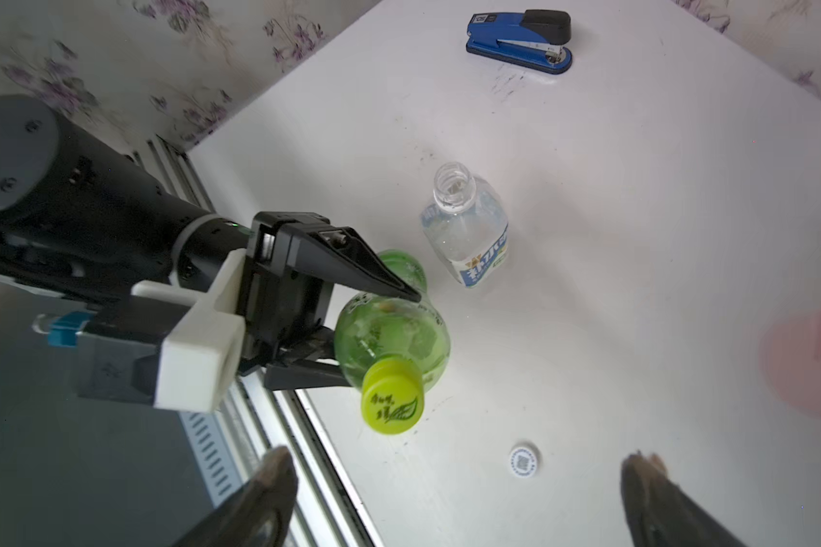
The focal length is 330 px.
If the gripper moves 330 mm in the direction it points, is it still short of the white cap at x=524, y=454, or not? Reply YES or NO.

NO.

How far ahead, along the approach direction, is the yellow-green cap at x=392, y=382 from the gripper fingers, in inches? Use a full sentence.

The yellow-green cap at x=392, y=382 lies ahead of the gripper tips, along the gripper axis, by 2.1 in.

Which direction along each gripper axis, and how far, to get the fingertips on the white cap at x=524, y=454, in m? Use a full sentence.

The hand-frame displacement from the fingertips to the white cap at x=524, y=454 is 0.075 m right, 0.217 m down and 0.174 m forward.

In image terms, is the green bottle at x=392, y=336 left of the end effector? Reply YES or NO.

YES.

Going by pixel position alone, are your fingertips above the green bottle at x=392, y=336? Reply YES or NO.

NO.

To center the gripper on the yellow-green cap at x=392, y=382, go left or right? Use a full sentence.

The yellow-green cap at x=392, y=382 is positioned to the gripper's left.

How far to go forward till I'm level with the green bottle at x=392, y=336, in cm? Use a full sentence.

Projected onto the approach axis, the distance from the fingertips to the green bottle at x=392, y=336 comes to 8.8 cm.

